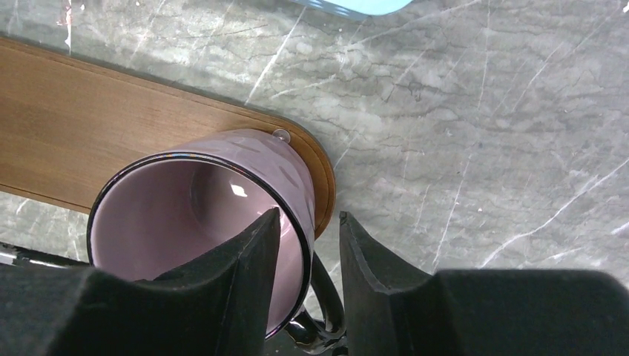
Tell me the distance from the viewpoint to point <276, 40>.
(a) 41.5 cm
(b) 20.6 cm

b

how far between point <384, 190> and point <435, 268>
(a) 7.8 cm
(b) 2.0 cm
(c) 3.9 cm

a

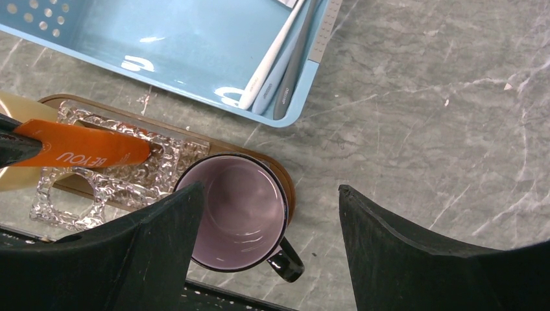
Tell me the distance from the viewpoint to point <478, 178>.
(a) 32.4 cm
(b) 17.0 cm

a

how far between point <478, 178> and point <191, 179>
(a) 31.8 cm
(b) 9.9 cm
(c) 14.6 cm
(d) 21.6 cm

a

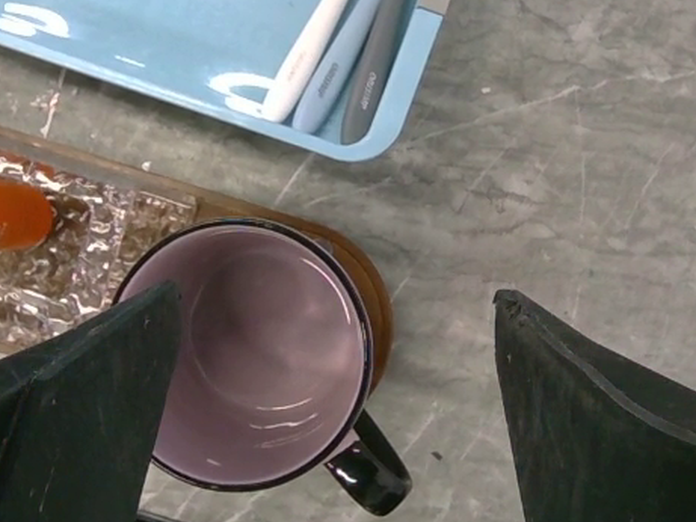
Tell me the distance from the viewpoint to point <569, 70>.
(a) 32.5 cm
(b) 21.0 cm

a

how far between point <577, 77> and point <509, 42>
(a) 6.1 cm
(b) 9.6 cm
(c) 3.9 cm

c

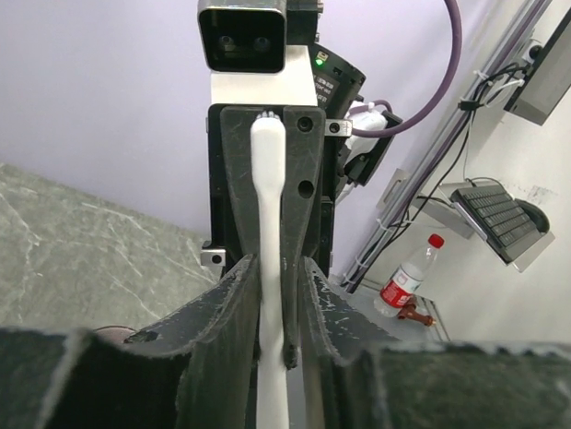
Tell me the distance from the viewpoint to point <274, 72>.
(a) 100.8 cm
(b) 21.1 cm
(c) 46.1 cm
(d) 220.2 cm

b

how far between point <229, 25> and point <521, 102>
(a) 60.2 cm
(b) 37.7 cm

a

